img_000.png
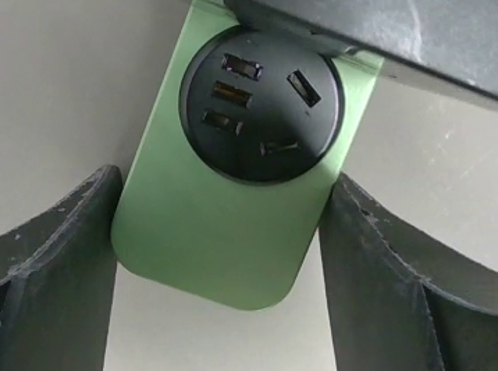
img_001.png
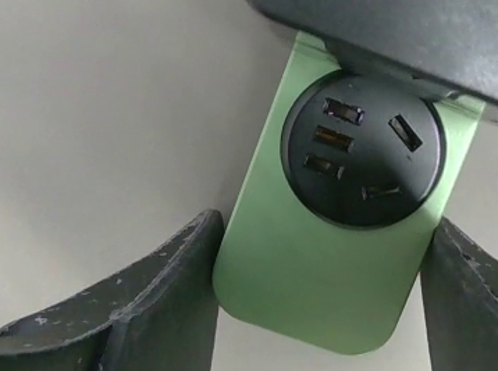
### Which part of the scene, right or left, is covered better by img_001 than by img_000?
Left

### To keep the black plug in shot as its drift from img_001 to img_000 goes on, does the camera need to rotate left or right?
Left

